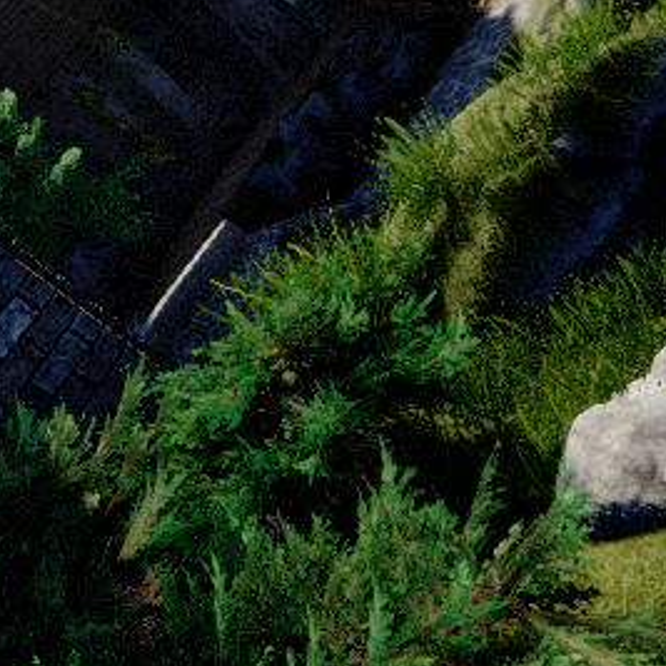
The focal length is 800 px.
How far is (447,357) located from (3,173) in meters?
21.0

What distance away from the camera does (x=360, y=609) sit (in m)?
2.54

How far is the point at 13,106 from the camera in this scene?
21232 mm

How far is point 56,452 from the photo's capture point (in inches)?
136

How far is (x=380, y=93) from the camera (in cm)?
2283

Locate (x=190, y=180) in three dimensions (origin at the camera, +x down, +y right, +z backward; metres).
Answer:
(-5.33, -5.00, -27.61)

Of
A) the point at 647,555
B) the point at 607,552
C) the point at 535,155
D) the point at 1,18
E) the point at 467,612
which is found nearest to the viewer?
the point at 467,612

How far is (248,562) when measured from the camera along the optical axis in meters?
2.42

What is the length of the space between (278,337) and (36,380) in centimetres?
173

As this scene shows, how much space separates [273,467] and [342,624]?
0.92 metres

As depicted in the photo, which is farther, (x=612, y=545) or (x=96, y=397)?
(x=96, y=397)

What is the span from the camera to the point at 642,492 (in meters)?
2.78

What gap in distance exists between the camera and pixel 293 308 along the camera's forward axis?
3.97 meters

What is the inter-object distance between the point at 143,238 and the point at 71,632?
2158cm

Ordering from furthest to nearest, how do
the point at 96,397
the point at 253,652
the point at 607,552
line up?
1. the point at 96,397
2. the point at 607,552
3. the point at 253,652

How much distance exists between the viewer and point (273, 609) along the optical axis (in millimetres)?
2760

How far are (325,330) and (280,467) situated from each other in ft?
2.40

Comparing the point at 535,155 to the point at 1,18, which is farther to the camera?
the point at 1,18

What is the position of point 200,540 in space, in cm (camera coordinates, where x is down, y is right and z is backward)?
(89, -58, -347)

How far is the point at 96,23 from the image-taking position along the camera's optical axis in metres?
25.8

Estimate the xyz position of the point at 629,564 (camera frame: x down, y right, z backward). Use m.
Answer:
(0.73, 0.93, -2.56)

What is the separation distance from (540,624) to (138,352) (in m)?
3.65
